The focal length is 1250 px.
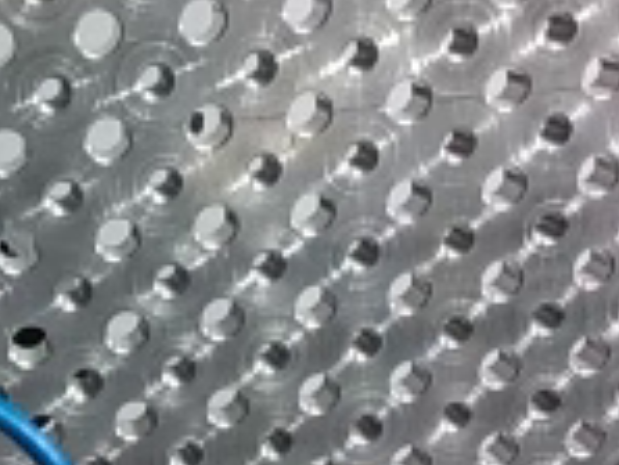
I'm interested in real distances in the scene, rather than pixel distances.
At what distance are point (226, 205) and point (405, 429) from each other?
0.067m

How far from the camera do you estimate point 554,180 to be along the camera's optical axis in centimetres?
27.2

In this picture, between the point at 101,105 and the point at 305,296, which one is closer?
the point at 101,105

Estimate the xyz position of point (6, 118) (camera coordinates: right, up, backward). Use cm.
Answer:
(-5.7, 2.2, -23.5)

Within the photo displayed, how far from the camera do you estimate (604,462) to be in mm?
295

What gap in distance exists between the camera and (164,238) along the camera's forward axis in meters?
0.251

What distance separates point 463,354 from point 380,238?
3.4cm

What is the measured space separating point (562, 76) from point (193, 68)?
7.5 cm

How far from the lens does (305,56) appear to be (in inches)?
9.81

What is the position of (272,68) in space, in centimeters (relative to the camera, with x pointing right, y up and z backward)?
(-0.8, 3.2, -24.9)

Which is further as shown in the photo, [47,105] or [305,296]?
[305,296]

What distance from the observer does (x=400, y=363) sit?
0.898ft

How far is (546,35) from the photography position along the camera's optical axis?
0.264 metres

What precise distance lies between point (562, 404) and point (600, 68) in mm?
73

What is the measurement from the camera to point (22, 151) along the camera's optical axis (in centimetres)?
23.8

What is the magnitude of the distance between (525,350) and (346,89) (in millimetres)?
72

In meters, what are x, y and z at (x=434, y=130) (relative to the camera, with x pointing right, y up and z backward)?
(0.024, 0.020, -0.261)

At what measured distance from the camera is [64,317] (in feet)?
0.815

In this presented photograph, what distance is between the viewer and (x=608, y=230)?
0.915ft

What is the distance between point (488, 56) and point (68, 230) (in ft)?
0.293
